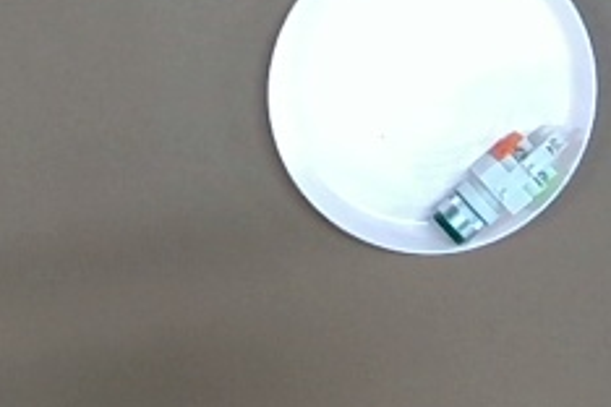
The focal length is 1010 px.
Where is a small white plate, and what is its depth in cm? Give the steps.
Pixel: (434, 40)
Opposite edges: (270, 91), (596, 91)
Span in pixels = 596 - 270 = 326 px
Physical span ≈ 18.5 cm
Depth = focal length · physical span / span in pixels = 1010 · 18.5 / 326 = 57.3 cm
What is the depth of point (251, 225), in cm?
60.6
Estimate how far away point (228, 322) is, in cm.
61.5
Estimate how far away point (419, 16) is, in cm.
57.8
